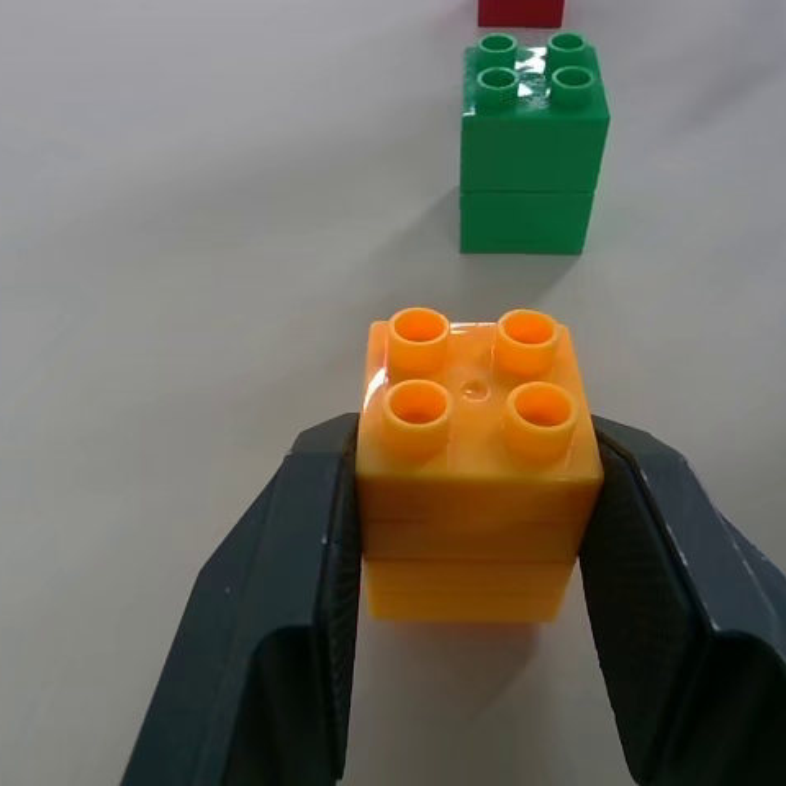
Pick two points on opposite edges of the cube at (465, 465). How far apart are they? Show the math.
True span ≈ 3.0 cm
Endpoints: (356, 464), (601, 468)
Span in pixels = √((601 - 356)² + (468 - 464)²) = 245 px
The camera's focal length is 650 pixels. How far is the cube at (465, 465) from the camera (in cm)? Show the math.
Depth = focal length × true span / span in pixels = 650 × 3.0 / 245 = 8.0 cm
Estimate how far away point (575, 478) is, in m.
0.079
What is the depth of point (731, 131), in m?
0.188
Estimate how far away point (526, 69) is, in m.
0.151
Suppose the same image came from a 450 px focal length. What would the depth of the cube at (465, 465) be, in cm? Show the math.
Depth = focal length × true span / span in pixels = 450 × 3.0 / 245 = 5.5 cm
